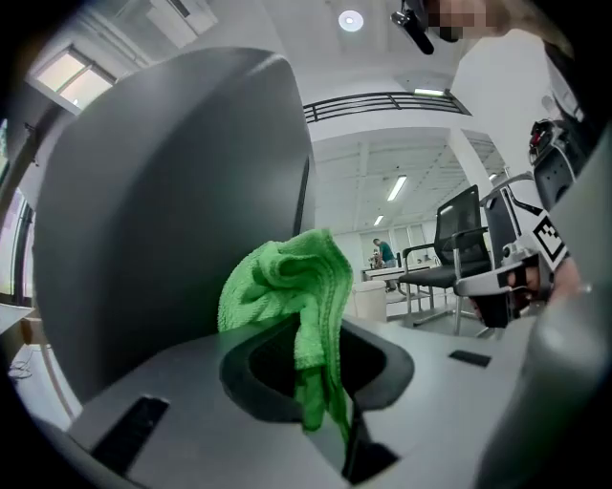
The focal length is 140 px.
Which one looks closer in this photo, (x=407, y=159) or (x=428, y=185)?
(x=407, y=159)

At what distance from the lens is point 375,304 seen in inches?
41.74

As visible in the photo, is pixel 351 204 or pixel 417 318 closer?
pixel 417 318

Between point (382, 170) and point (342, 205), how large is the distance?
1863 mm

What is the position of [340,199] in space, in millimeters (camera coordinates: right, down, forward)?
(973, -1394, 4234)

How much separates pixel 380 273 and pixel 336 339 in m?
1.635

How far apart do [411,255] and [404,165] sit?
14.686ft

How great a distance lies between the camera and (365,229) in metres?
5.771

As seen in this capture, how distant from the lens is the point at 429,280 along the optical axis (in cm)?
66.9

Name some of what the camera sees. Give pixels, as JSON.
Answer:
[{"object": "bunched green cloth", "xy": [293, 296]}]

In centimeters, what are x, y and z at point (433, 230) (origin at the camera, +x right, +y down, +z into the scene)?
(526.1, -59.6, 497.8)

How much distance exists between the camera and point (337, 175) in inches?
122.78

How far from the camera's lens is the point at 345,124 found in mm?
1801

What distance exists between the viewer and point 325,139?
1869mm

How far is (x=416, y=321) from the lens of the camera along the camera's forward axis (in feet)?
3.206

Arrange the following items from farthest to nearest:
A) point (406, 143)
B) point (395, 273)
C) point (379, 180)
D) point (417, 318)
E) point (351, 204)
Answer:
1. point (351, 204)
2. point (379, 180)
3. point (406, 143)
4. point (395, 273)
5. point (417, 318)

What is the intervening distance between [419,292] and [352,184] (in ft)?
9.750

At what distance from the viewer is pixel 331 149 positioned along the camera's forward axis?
2366 millimetres
